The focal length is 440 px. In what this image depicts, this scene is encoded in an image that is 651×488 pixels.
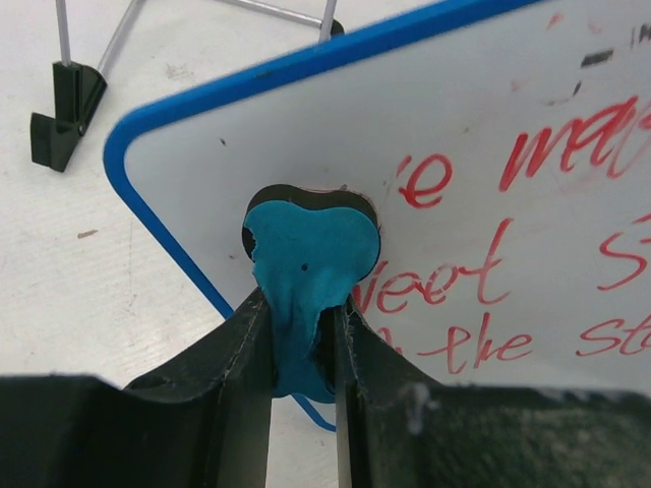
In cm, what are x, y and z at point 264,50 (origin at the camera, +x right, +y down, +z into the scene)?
(-4.4, -14.1, 32.2)

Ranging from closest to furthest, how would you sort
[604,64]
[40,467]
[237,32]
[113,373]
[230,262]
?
[40,467] → [604,64] → [230,262] → [113,373] → [237,32]

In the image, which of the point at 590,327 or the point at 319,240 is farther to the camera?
the point at 590,327

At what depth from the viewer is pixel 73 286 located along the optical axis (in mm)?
265

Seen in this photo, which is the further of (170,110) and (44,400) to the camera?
(170,110)

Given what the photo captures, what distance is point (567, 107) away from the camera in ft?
0.359

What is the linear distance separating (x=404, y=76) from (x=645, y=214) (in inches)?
3.37

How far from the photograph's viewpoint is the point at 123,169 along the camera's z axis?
0.132 meters

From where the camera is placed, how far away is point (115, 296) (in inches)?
10.45

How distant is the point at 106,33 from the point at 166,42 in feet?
0.143

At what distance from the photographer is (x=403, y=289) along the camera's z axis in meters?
0.160

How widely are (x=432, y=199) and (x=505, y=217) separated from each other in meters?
0.023

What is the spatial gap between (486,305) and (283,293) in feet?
0.265

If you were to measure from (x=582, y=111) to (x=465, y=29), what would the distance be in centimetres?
3.7

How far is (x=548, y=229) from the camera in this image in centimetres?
13.6

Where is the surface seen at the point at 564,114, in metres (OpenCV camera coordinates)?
(0.060, -0.032, 0.110)

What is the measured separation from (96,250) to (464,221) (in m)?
0.231

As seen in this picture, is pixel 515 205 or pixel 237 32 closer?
pixel 515 205

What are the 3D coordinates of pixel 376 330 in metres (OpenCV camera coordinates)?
(0.021, 0.035, 0.177)

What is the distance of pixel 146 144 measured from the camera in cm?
12.5

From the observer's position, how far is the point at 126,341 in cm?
25.9

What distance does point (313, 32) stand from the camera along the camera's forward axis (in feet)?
1.079

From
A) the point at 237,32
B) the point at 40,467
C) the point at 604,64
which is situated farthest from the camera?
the point at 237,32
